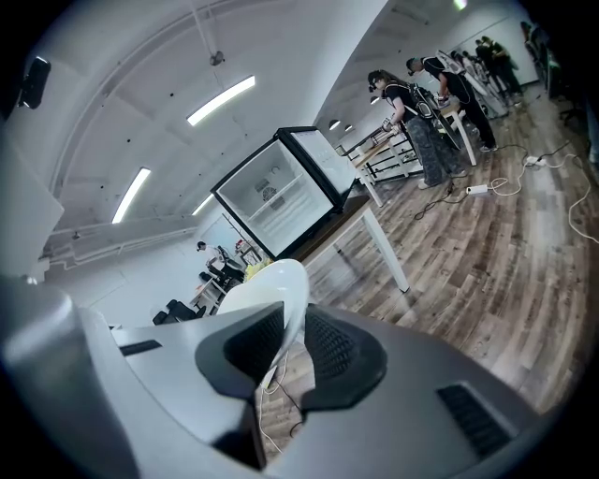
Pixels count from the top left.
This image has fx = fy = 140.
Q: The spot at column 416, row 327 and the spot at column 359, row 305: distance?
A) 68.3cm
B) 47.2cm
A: B
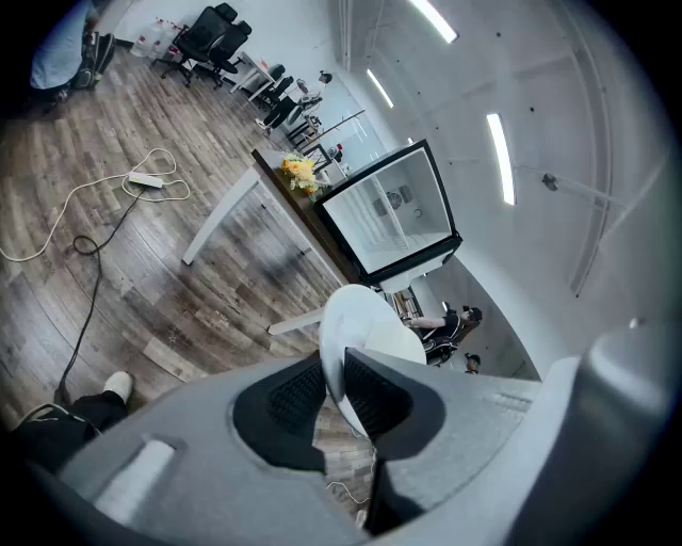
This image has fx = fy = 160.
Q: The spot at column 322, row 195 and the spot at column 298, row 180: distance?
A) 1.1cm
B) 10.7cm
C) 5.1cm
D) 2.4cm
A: B
